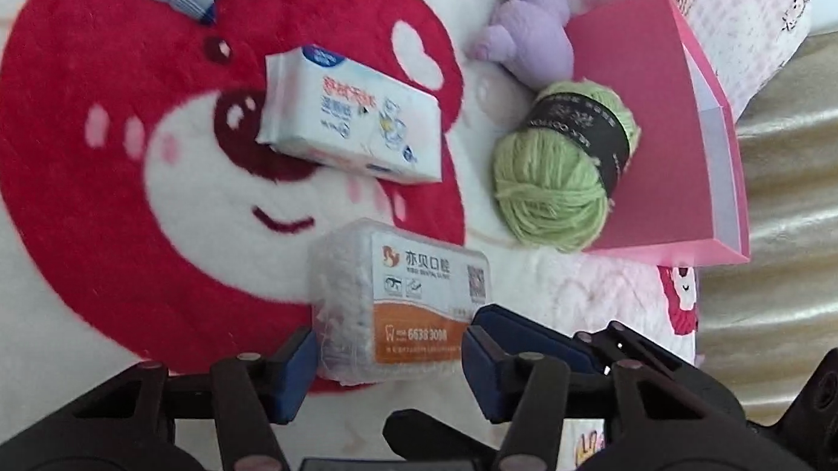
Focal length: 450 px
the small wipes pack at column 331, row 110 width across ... 46 millimeters.
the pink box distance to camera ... 257 millimeters.
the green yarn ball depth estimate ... 230 millimeters.
